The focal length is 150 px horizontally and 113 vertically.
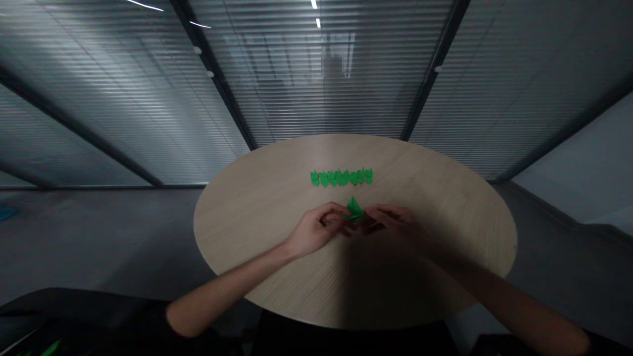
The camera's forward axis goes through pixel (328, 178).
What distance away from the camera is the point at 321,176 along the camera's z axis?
1.565 feet

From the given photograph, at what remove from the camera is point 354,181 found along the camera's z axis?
47.0cm

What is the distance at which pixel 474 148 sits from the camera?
3.876ft

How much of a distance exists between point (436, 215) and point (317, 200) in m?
0.295

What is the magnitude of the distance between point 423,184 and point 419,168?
103 mm

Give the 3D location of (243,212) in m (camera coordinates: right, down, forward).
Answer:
(-0.209, 0.112, 0.379)

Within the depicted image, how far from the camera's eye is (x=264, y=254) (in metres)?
0.246

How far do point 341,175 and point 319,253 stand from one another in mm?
284

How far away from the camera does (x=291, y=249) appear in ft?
0.769

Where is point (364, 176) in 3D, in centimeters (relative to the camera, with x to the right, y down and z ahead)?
(11.0, -0.5, 47.7)

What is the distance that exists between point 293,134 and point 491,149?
5.019ft

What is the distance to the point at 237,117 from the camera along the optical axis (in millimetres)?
983

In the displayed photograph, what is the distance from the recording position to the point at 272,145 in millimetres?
741

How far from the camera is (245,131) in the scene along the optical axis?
41.60 inches

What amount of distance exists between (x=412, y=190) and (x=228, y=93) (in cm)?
115.5

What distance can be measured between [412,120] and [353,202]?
1.020 metres

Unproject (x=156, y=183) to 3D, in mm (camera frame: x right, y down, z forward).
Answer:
(-1920, 92, 1720)

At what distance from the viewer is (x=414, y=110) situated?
3.099 ft
